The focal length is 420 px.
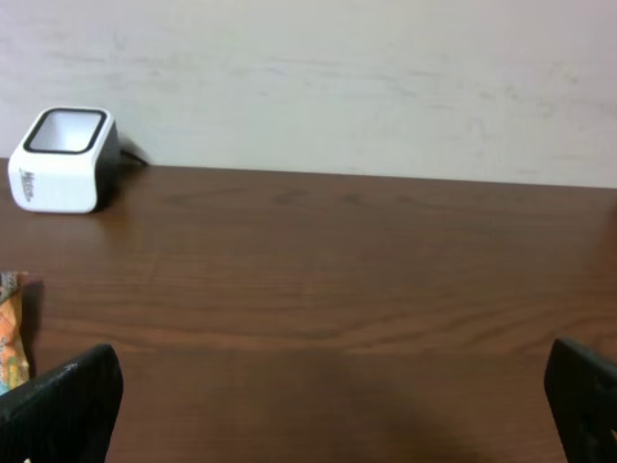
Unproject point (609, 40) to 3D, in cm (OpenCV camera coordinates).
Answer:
(39.0, -24.7, 51.6)

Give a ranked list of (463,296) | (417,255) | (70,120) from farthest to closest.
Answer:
1. (70,120)
2. (417,255)
3. (463,296)

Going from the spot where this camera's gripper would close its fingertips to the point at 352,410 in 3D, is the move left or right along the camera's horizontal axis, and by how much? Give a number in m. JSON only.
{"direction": "right", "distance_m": 0.026}

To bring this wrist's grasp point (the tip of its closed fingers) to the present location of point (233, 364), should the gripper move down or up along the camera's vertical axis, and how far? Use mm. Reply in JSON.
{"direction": "down", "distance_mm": 62}

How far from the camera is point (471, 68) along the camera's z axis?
1.750 ft

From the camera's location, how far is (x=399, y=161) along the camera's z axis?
1.965 ft

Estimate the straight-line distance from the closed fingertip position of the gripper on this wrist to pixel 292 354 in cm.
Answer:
22.8

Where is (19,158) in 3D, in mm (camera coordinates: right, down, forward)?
(-299, -75, 442)

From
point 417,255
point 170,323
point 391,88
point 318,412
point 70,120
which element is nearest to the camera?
point 318,412

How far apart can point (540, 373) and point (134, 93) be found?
54.9cm

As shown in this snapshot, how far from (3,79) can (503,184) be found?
2.275 feet

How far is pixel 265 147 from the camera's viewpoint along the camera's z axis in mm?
586

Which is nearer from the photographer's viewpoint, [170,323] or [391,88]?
[170,323]

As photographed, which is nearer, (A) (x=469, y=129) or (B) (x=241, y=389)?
(B) (x=241, y=389)

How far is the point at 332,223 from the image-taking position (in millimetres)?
487

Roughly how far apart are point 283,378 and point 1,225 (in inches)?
13.88

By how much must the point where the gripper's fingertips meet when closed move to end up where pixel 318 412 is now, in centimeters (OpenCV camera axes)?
(0.3, 8.4, 17.9)

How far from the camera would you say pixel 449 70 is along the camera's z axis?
534mm

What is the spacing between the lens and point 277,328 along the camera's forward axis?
337mm

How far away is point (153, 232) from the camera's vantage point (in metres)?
0.450

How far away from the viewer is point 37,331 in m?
0.323

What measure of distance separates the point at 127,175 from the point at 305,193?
0.782ft

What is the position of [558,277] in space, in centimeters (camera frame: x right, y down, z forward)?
(26.0, 4.7, 41.9)

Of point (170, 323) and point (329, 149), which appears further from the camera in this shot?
point (329, 149)

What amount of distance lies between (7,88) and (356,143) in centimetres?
45.7

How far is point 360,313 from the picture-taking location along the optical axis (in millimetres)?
358

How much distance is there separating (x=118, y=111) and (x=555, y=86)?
1.924 feet
